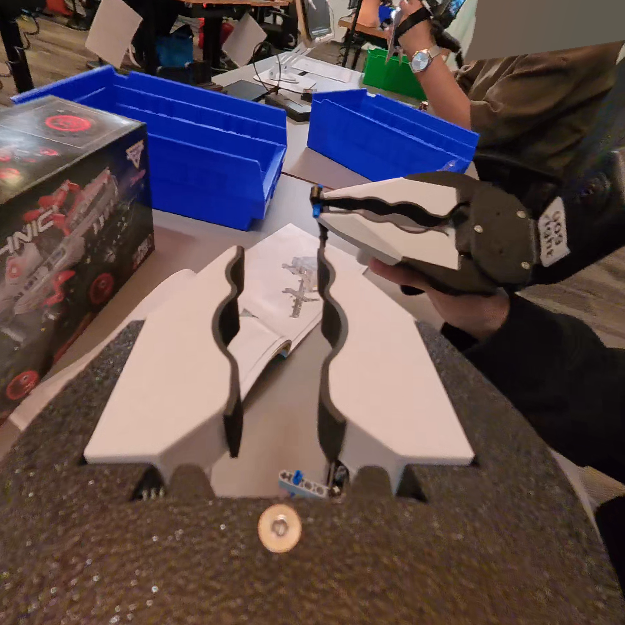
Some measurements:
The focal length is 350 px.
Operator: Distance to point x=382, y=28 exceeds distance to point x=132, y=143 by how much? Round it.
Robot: About 2.02 meters.
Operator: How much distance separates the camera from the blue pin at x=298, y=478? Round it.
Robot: About 0.23 meters.
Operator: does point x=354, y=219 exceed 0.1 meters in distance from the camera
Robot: Yes.
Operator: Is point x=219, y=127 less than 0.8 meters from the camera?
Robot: Yes.
